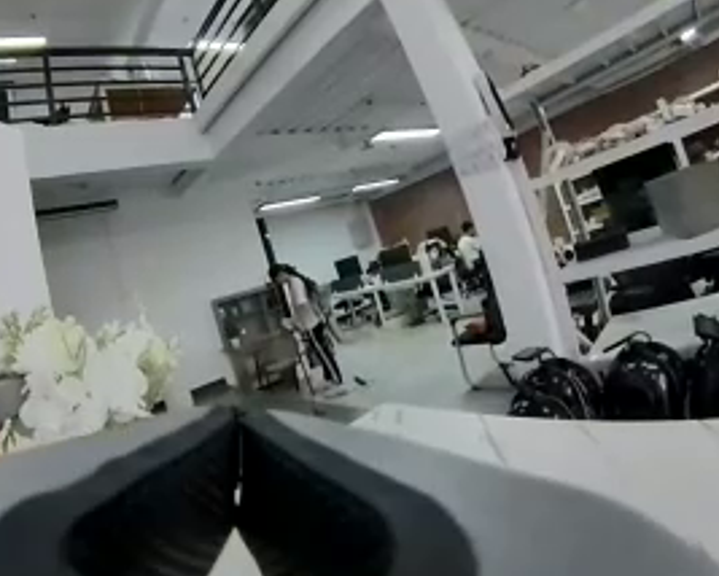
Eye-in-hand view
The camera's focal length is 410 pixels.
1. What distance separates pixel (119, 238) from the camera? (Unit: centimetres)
About 387.9 centimetres.
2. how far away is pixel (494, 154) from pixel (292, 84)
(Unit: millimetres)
About 1584 millimetres.
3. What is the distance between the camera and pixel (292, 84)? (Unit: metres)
About 2.627 metres.
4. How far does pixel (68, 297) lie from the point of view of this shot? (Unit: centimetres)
About 345.4 centimetres.
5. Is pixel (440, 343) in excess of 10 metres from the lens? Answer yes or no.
No.
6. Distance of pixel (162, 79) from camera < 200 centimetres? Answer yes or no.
No.
